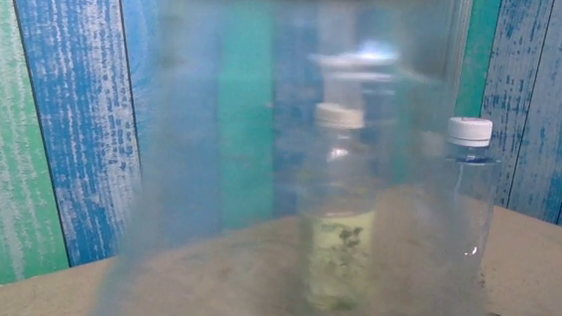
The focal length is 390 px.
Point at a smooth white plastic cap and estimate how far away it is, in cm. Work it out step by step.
Position in the image: (467, 131)
Edge pixels: (447, 132), (491, 132)
Size in pixels = 491 - 447 = 44 px
Real size ~ 3.2 cm
Distance from the camera = focal length * real size / size in pixels = 390 * 3.2 / 44 = 28.4 cm
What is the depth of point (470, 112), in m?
0.704
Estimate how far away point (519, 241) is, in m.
0.511
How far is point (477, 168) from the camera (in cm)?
29.1
